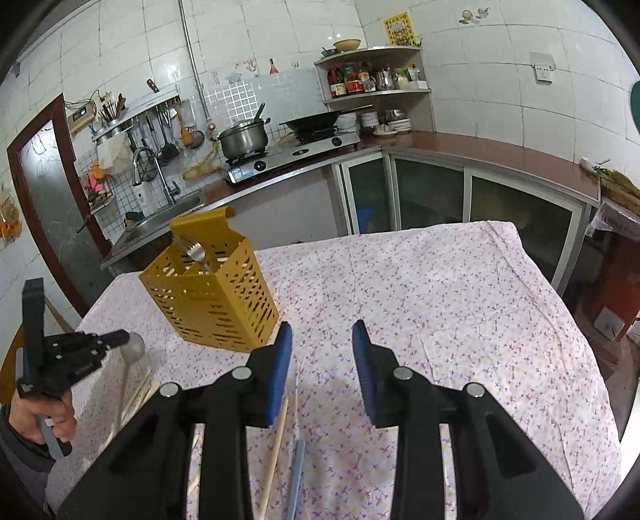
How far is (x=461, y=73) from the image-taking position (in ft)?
3.147

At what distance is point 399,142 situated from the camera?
1.201 meters

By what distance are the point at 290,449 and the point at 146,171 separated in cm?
155.0

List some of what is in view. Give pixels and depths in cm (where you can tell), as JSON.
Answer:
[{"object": "yellow perforated utensil holder", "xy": [212, 296], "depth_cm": 24.1}, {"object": "grey utensil handle", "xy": [298, 476]}, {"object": "chopstick", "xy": [276, 452], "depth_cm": 18.2}, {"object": "fork", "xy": [194, 250], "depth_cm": 29.3}]

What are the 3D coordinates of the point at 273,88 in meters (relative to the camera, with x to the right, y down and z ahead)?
(-0.309, -1.144, 1.301)

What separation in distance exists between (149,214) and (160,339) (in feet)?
4.004

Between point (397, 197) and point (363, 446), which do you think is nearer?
point (363, 446)

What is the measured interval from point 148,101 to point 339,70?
126.5 centimetres

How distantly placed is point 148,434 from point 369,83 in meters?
1.787

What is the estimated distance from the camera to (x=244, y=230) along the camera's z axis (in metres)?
1.103

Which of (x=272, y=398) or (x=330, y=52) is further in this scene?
(x=330, y=52)

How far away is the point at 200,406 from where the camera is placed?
64 millimetres

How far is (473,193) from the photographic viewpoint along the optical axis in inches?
33.42

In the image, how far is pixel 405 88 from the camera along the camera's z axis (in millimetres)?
1231

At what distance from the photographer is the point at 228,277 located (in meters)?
0.240

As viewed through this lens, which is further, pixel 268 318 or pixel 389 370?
pixel 268 318

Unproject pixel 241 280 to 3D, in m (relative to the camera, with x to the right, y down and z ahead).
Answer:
(-0.089, 0.020, 0.266)

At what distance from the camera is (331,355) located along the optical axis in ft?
0.884
